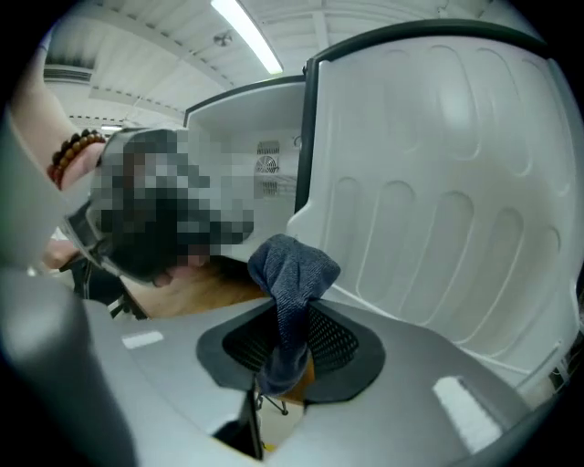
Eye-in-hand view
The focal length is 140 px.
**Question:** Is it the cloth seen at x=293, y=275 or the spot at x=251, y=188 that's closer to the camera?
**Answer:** cloth seen at x=293, y=275

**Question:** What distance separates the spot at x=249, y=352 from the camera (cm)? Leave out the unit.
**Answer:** 6.3

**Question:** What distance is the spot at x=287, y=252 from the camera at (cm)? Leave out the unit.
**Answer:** 10.8

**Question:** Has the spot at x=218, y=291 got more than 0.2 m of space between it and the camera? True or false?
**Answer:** true

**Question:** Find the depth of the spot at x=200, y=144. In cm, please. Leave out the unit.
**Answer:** 35.8

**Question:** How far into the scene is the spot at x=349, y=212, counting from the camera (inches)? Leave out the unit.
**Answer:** 6.6

